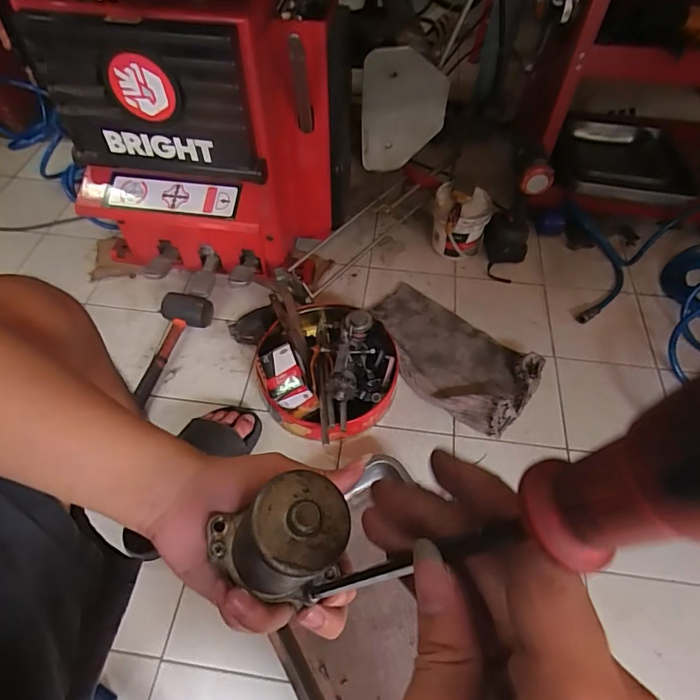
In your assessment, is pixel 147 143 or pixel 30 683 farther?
pixel 147 143

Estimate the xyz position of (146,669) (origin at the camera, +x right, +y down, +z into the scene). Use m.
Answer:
(-0.278, 0.436, 0.646)

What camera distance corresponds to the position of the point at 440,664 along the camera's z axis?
13.9 cm

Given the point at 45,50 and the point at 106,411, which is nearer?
the point at 106,411

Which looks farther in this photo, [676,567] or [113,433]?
[676,567]

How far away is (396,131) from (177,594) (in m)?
0.91

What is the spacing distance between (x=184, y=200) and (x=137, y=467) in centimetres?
66.1

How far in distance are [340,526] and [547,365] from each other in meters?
0.80

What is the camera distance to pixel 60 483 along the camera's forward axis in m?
0.28

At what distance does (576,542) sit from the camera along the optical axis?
105mm

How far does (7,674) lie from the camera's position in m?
0.33

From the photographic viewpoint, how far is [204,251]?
3.360 ft

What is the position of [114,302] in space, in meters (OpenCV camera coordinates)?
(-0.508, -0.103, 1.023)

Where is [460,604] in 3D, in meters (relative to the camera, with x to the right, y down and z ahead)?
(0.035, 0.080, 0.149)

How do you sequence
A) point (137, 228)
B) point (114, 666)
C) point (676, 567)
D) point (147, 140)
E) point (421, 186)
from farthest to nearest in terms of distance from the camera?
point (421, 186) > point (137, 228) > point (147, 140) > point (676, 567) > point (114, 666)

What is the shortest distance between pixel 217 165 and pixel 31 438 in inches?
25.89

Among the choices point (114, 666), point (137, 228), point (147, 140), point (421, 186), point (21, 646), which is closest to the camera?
point (21, 646)

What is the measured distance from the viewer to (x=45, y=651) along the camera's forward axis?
35.4cm

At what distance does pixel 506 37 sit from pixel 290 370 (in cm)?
111.6

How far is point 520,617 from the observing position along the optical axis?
0.12 meters

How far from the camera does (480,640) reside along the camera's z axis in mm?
144

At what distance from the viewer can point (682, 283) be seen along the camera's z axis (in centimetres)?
104.3

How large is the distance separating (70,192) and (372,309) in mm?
759
